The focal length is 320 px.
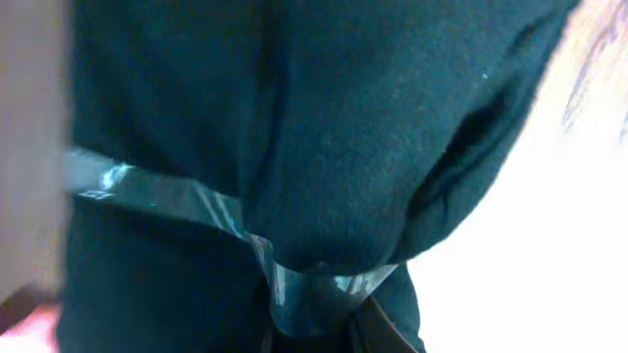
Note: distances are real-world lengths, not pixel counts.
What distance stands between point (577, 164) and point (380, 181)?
0.223 feet

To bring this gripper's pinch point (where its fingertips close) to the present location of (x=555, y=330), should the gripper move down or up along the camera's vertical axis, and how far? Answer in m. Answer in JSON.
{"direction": "down", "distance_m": 0.020}

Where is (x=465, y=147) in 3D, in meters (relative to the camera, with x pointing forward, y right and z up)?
(0.103, 0.050, 0.009)

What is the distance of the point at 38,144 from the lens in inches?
5.55

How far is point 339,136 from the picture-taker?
9.4cm

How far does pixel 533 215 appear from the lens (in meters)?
0.106

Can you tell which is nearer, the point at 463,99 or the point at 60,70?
the point at 463,99

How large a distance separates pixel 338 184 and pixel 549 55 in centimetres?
7.8

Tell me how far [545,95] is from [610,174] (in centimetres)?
3.3

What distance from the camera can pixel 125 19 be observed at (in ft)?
0.372

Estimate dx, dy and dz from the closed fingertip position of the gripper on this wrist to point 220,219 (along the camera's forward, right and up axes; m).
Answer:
(0.028, -0.035, 0.018)

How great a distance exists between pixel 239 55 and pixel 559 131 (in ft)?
0.360

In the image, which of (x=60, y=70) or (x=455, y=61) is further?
(x=60, y=70)

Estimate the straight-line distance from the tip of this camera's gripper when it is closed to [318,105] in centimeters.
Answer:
5.7

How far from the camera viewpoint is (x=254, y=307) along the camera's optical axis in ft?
0.222

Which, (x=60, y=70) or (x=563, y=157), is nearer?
(x=563, y=157)

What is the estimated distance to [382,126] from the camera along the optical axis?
0.311 feet

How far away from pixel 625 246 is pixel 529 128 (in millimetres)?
51

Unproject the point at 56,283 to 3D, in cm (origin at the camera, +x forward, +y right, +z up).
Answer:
(15.3, -12.3, -5.3)

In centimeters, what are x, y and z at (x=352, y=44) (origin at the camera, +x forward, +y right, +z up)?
(9.9, 1.3, 4.1)

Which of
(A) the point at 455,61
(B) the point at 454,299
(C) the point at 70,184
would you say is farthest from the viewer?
(C) the point at 70,184

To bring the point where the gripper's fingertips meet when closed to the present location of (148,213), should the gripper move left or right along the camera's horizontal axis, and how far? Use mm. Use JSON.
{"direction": "left", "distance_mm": 67}

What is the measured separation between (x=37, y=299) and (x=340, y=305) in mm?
169

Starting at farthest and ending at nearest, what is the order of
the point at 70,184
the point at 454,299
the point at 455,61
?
the point at 70,184
the point at 454,299
the point at 455,61

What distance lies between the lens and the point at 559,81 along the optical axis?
9.9 cm

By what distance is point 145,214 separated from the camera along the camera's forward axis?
5.15 inches

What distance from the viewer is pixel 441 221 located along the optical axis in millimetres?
110
